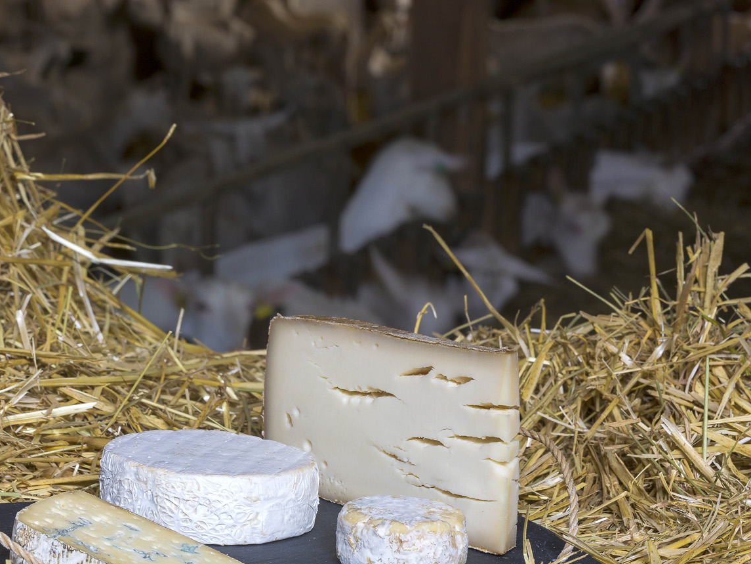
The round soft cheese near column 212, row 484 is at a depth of 0.682 m.
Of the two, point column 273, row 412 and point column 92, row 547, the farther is point column 273, row 412.
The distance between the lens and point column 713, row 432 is 0.760 m.
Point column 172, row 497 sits 0.688 m from the camera.
